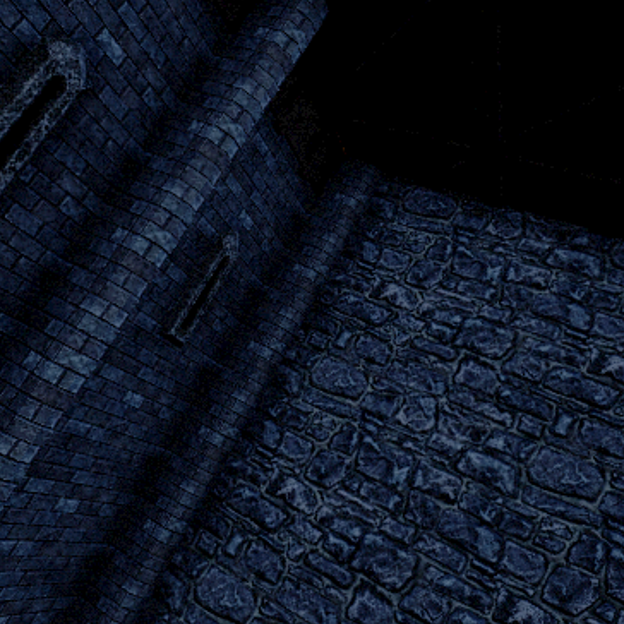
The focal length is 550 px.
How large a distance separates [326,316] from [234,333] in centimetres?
154

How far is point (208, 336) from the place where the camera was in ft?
28.3

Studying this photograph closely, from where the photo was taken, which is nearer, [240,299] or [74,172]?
[74,172]

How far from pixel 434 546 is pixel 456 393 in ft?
6.89

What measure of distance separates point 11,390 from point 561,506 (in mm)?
6513

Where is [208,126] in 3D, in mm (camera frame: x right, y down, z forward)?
(-1137, -2101, 6311)

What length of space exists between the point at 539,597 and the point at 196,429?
5313mm

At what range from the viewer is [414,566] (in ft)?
23.7

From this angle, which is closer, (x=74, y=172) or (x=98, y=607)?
(x=74, y=172)

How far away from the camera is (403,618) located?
7.02 meters

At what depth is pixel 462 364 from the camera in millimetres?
8073

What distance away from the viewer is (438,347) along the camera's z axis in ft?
27.2

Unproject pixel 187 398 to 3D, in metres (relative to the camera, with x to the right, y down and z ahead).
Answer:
(-1.87, 1.34, 8.72)

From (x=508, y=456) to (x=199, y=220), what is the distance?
531cm

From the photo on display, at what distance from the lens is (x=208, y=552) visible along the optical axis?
8210 millimetres

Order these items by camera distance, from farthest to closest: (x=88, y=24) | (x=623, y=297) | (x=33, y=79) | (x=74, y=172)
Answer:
(x=623, y=297) > (x=74, y=172) > (x=88, y=24) > (x=33, y=79)

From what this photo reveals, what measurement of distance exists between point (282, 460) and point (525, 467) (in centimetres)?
353

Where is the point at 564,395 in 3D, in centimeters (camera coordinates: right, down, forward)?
(358, 117, 741)

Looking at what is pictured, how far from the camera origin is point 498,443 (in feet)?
24.5

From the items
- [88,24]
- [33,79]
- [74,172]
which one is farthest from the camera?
[74,172]

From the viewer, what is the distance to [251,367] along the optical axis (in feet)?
29.0

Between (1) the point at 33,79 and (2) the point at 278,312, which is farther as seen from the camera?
(2) the point at 278,312

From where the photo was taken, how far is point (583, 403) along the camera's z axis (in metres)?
7.29
